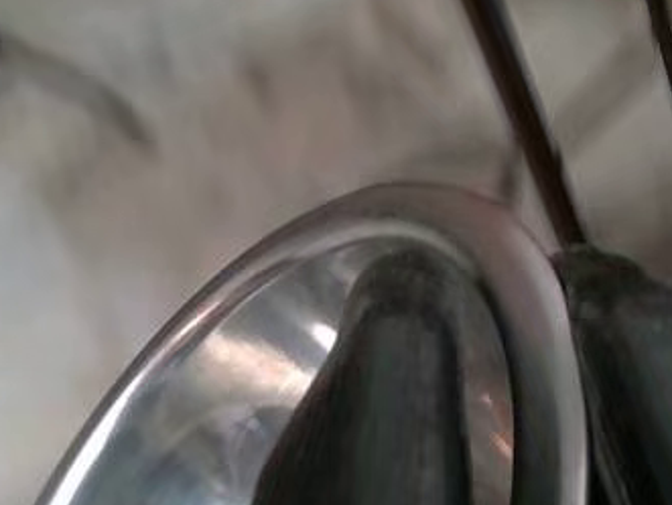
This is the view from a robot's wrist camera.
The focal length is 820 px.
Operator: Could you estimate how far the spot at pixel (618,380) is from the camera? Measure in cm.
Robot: 6.9 centimeters
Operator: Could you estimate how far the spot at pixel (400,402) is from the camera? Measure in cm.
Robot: 6.5 centimeters
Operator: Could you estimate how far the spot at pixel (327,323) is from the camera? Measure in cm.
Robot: 16.2 centimeters
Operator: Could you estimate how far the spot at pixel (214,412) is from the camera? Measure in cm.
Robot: 17.5 centimeters
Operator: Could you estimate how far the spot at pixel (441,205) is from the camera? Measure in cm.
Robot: 11.6 centimeters
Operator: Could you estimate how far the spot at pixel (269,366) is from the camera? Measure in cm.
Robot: 17.2 centimeters
